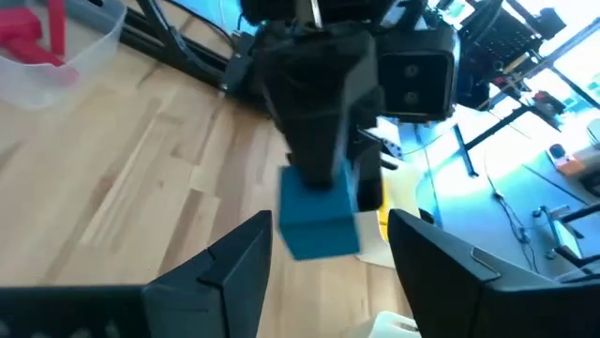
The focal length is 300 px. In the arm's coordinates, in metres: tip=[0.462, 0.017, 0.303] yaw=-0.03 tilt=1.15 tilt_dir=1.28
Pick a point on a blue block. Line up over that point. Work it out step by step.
Blue block: pixel (317, 224)
Where the gripper would land: (334, 222)
Gap right in the image ≈ -0.004 m
Gap up in the image ≈ 0.001 m
Image right, in the arm's axes = (cos(yaw), sin(yaw)) = (cos(-0.03), sin(-0.03)) = (1.000, -0.030)
Image up, in the arm's axes = (-sin(yaw), cos(yaw)) = (0.030, 1.000)
Move = gap right · image right + gap up · image up = -0.004 · (1.000, -0.030) + 0.001 · (0.030, 1.000) = (-0.004, 0.001) m
New position = tip + move = (0.462, 0.017) + (-0.004, 0.001) = (0.458, 0.018) m
Length of the move = √((-0.004)² + 0.001²) = 0.004 m
Lined up to begin with (within 0.02 m)? 0.004 < 0.02, so yes
